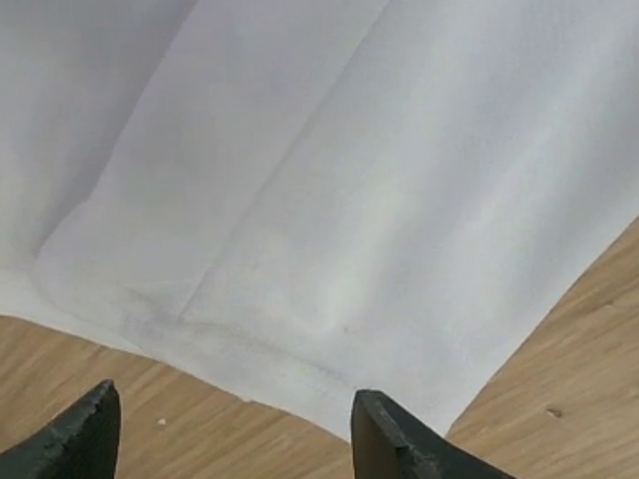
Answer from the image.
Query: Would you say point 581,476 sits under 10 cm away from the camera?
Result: No
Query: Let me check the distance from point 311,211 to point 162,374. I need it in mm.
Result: Approximately 86 mm
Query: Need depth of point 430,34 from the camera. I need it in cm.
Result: Approximately 16.8 cm
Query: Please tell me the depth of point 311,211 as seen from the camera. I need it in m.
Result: Approximately 0.196 m
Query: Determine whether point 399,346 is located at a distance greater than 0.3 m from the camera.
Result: No
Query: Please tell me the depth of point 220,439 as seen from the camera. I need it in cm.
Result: Approximately 25.3 cm
